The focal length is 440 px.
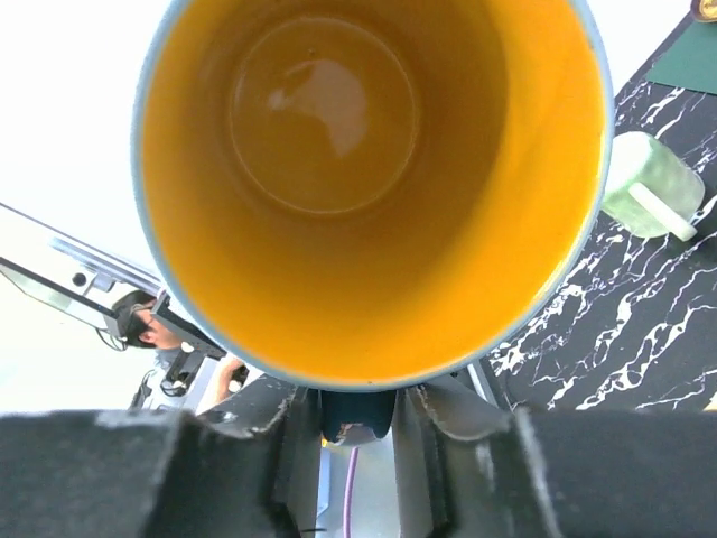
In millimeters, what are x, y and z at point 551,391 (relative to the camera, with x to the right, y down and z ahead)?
(216, 135, 498)

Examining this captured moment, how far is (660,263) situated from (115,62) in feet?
2.522

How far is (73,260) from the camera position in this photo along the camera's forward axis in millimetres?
787

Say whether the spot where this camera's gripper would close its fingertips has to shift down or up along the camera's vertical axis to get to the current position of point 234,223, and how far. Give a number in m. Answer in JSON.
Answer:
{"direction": "up", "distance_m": 0.032}

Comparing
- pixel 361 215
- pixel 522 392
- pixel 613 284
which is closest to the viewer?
pixel 361 215

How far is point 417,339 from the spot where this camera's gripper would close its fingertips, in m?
0.057

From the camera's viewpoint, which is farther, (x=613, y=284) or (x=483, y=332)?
(x=613, y=284)

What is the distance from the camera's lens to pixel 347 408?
0.370 feet

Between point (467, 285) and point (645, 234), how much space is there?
1.574 feet

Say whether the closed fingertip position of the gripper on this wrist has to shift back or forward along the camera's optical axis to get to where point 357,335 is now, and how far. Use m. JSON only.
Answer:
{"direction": "back", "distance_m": 0.052}

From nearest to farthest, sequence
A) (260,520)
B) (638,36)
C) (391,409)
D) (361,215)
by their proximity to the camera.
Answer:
(260,520) → (391,409) → (361,215) → (638,36)

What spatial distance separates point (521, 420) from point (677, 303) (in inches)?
19.06

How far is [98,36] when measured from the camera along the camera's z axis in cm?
62.7

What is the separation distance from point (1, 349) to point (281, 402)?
2.628 metres

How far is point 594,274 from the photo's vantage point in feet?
1.732

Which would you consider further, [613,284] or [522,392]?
[522,392]

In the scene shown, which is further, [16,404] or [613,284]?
[16,404]

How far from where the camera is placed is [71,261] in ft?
2.580

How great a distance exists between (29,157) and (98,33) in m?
0.241

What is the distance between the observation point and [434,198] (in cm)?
13.1

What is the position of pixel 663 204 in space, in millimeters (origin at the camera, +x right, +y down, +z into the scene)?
(293, -67, 423)

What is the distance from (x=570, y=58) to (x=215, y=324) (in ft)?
0.262

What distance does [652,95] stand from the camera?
1.937 feet

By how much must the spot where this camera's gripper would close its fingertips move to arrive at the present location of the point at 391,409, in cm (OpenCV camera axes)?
(0.9, 1.7, -3.2)

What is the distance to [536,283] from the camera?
8.7 centimetres

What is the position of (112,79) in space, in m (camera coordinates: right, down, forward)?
(-0.379, -0.295, 0.656)

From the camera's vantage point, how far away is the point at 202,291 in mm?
82
